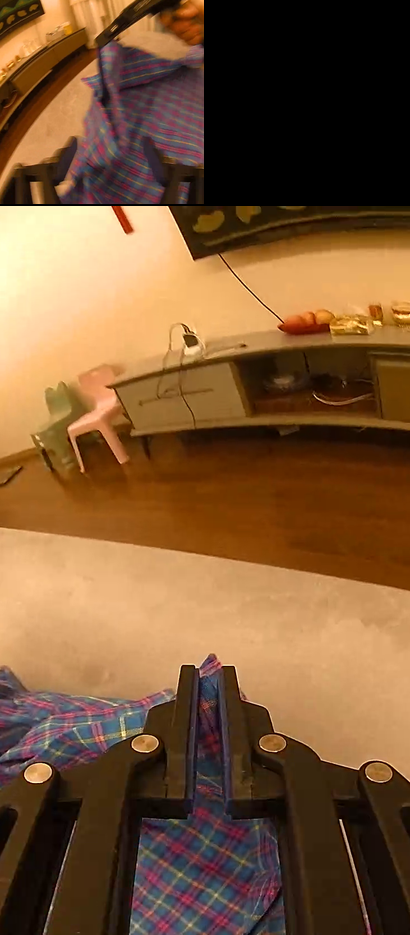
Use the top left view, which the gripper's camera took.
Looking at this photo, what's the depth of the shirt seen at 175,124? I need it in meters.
Around 0.159 meters

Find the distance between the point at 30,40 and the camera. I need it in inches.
Around 43.1 inches

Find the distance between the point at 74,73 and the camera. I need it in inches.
Around 49.9 inches

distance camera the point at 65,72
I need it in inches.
Around 52.4 inches

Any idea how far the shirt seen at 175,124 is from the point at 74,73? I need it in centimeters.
Around 125.0 centimeters

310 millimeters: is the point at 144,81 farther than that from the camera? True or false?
False

